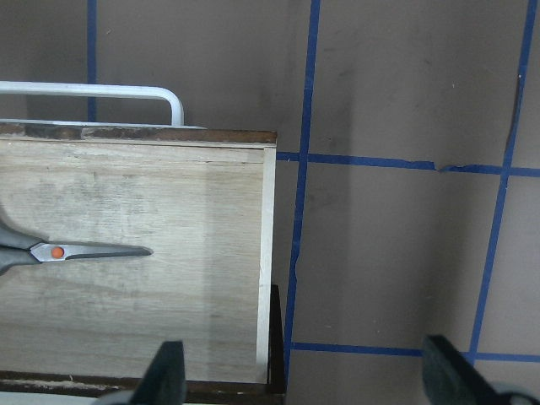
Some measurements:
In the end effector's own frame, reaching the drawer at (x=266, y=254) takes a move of one inch left, zero inches up and six inches forward.
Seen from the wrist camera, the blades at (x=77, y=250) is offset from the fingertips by seven inches left.
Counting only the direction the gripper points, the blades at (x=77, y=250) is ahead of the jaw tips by eight inches.
